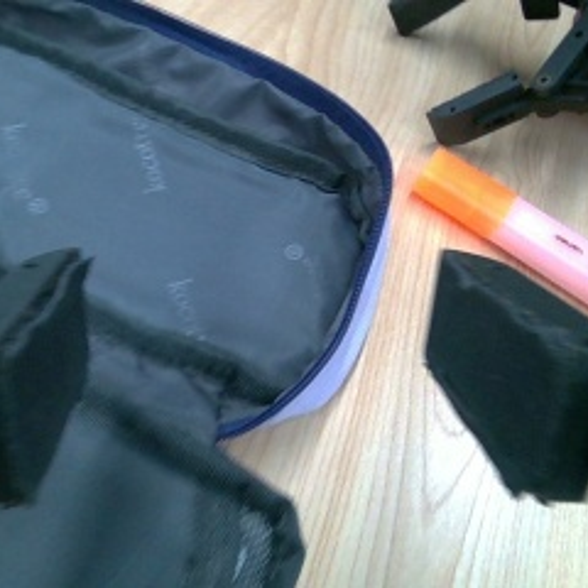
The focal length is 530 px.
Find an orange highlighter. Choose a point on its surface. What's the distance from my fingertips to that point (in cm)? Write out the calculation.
Where the fingertips would meet: at (273, 324), depth: about 11.2 cm
Orange highlighter: at (483, 204), depth: about 22.0 cm
Forward = object depth - fingertip depth = 22.0 - 11.2 = 10.8 cm
Right of the fingertips: about 9.8 cm
Down from the fingertips: about -4.4 cm
Total distance = sqrt(forward^2 + right^2 + down^2) = sqrt(10.8^2 + 9.8^2 + (-4.4)^2) = 15.2 cm
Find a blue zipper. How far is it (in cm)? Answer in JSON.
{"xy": [177, 25], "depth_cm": 21.7}
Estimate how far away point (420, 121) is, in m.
0.267
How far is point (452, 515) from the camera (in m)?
0.171
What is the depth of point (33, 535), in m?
0.123
